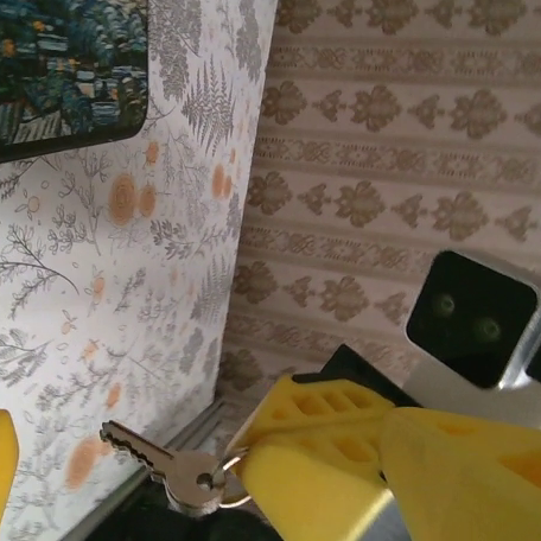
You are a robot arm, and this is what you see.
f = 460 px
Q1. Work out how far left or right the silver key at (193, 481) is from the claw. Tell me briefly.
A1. From here, 0.5 cm left.

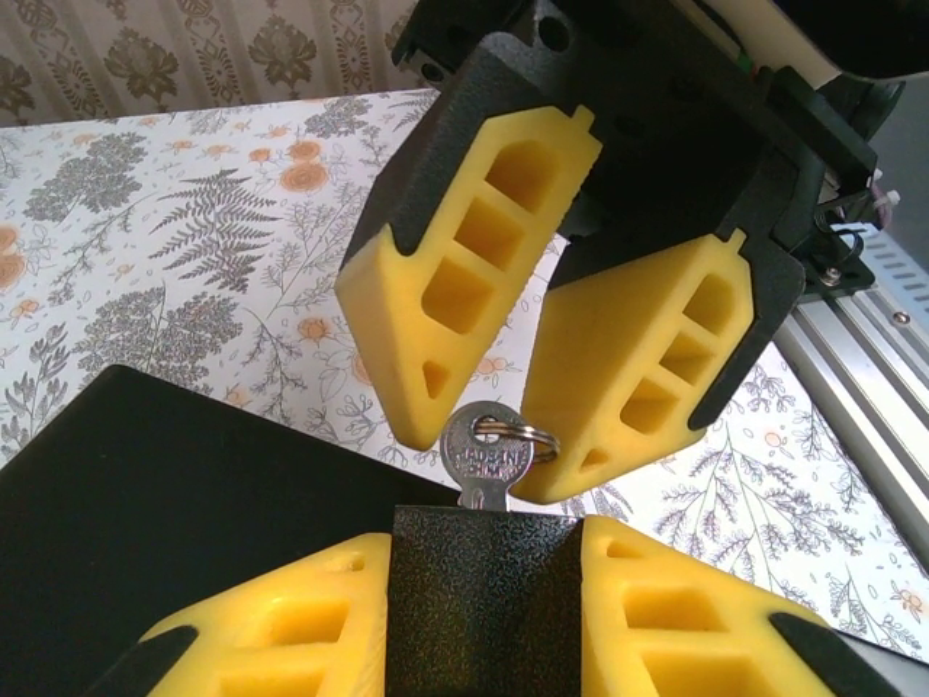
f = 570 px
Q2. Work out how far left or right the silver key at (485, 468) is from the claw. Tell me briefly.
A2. From here, 0.1 cm right.

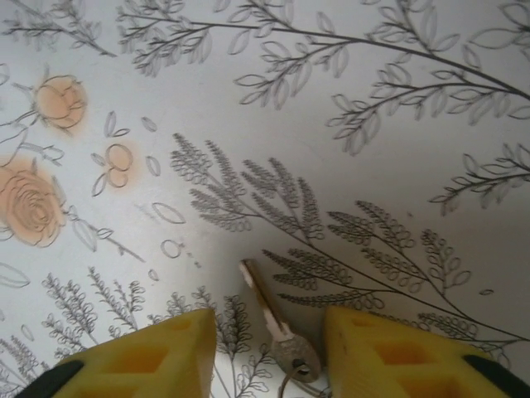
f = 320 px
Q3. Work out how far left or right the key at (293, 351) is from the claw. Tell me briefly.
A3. From here, 0.6 cm right.

